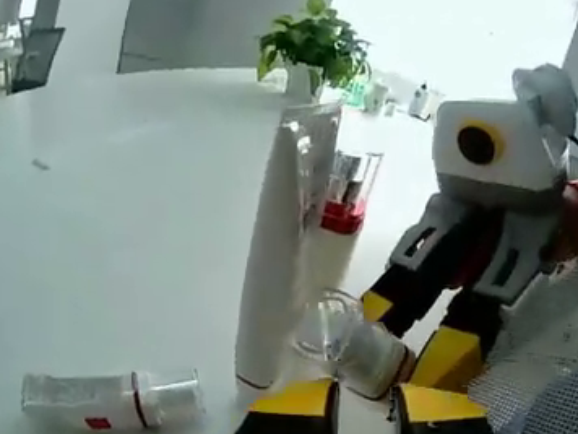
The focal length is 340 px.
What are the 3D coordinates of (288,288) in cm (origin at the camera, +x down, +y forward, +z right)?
(3.1, 14.7, -0.1)

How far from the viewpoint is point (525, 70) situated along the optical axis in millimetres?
155

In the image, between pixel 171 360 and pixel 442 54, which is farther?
pixel 442 54

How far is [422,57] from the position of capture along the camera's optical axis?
2154 mm

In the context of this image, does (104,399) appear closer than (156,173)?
Yes

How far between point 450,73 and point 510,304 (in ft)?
8.117

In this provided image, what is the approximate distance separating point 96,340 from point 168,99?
0.739m

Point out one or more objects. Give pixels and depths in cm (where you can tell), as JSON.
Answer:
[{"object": "potted plant", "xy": [314, 47], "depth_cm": 101.8}, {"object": "tall white tube", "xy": [270, 247], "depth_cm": 13.2}, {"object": "small clear-capped bottle", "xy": [112, 399]}, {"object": "white round bench", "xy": [88, 215], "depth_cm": 34.6}]

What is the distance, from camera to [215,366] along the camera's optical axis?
226mm

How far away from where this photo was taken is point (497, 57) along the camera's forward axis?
6.237 ft

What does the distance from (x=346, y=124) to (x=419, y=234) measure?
839mm

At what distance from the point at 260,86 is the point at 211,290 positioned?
1075 millimetres

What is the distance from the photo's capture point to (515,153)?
143mm

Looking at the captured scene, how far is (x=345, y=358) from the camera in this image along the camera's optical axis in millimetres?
124

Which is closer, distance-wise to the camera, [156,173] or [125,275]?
[125,275]

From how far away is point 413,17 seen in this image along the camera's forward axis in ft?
6.786

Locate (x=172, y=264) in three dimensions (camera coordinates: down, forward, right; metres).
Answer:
(0.043, 0.313, -0.112)

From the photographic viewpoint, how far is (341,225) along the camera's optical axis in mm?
183
